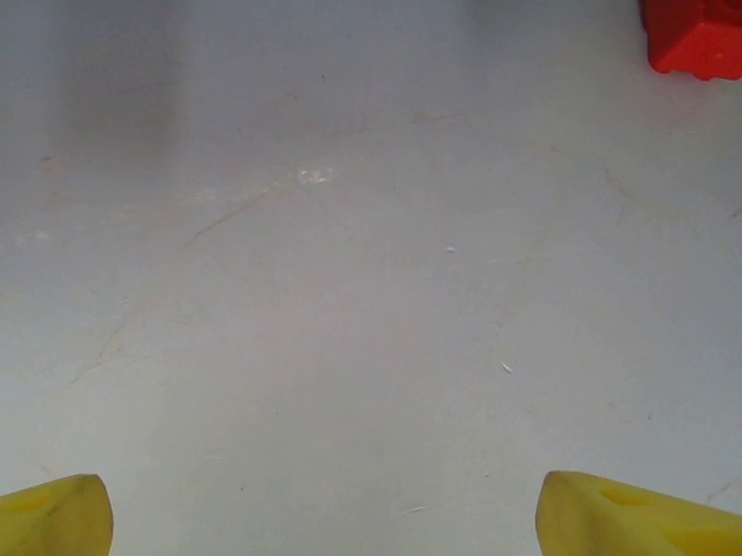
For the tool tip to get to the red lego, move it 11.6 centimetres to the right, 8.1 centimetres up and 11.8 centimetres forward.
